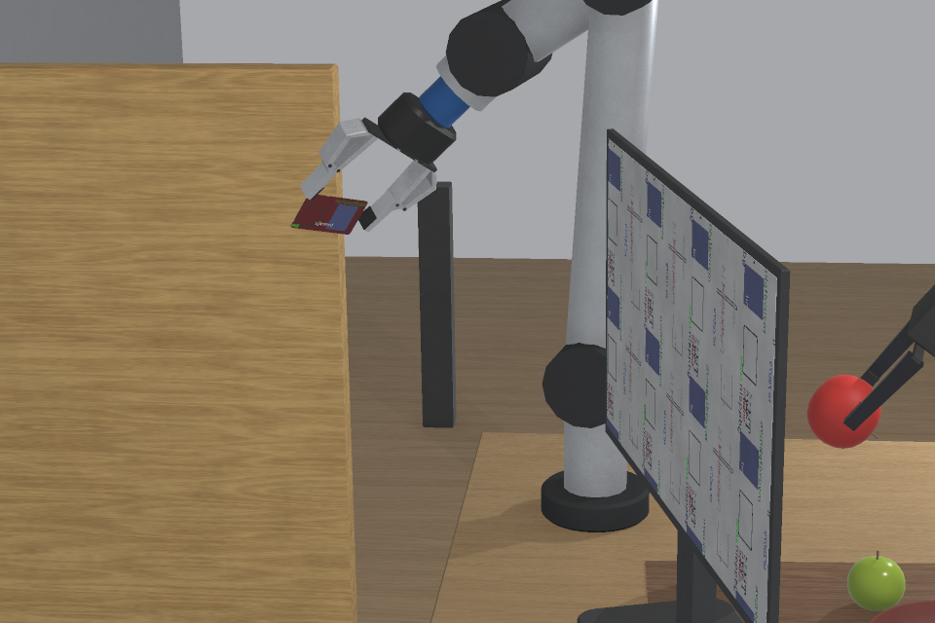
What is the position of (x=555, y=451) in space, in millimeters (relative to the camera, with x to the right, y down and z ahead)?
(115, 182, 2660)

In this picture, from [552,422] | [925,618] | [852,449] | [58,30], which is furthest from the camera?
[58,30]

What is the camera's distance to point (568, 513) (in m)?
2.406

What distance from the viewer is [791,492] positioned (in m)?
2.515

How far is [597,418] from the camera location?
2368 mm

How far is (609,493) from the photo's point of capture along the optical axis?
2419mm

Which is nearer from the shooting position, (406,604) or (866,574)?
(866,574)

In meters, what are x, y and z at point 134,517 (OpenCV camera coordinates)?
(-0.499, 0.309, 3.068)

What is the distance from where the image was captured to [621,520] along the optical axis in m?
2.404

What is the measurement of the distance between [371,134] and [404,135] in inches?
1.52

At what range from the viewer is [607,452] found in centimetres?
240.2

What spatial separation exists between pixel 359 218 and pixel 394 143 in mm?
147

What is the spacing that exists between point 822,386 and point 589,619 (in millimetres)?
392

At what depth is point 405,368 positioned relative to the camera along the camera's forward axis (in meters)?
5.746

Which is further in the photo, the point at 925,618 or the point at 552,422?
the point at 552,422

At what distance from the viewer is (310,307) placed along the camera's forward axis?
2.939m

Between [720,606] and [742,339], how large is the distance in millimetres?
486
